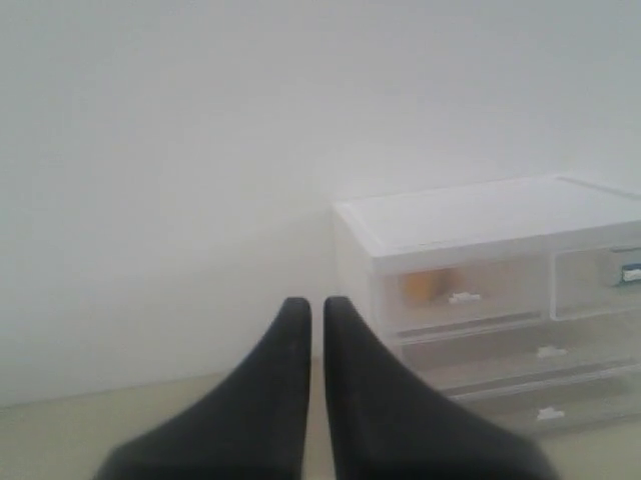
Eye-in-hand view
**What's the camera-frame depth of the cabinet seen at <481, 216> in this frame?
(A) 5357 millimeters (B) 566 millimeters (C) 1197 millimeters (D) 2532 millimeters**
(B) 566 millimeters

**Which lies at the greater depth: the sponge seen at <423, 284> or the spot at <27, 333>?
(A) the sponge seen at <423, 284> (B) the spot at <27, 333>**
(B) the spot at <27, 333>

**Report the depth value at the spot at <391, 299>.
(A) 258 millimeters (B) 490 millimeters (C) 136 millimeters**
(B) 490 millimeters

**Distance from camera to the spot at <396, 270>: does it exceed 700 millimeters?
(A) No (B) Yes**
(A) No

